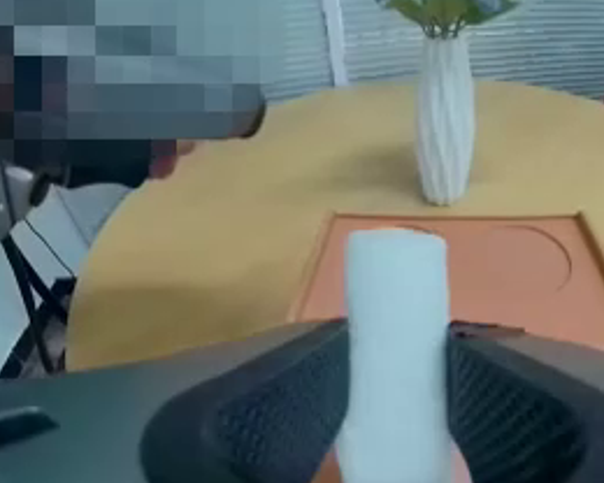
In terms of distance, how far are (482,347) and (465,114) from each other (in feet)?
1.049

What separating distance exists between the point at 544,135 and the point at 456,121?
12.57 inches

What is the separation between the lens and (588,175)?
39.9 cm

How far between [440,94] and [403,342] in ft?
1.001

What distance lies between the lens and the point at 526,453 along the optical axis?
6.9cm

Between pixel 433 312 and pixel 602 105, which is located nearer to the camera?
pixel 433 312

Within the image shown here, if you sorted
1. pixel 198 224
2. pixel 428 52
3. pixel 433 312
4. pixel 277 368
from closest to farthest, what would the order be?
1. pixel 277 368
2. pixel 433 312
3. pixel 428 52
4. pixel 198 224

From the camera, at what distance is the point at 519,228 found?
10.87 inches

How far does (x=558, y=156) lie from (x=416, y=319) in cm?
52.6

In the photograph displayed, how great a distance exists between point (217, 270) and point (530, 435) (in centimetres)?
39.7

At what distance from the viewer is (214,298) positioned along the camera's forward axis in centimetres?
40.2

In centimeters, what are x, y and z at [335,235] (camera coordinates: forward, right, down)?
(32.9, 3.1, -0.5)

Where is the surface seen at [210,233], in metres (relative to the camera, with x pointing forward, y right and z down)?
(0.497, -0.126, -0.009)

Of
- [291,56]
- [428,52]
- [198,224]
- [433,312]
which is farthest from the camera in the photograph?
[291,56]

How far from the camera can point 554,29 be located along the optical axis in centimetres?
69.5

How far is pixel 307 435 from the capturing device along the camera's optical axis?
101mm

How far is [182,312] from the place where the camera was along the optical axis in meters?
0.395

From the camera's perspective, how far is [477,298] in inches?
9.57

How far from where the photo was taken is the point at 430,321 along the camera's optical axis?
110 millimetres

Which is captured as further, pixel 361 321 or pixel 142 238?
pixel 142 238

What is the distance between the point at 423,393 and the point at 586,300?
19.0cm

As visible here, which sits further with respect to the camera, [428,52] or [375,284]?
[428,52]

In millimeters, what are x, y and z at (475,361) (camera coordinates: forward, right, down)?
(93, 47, 36)
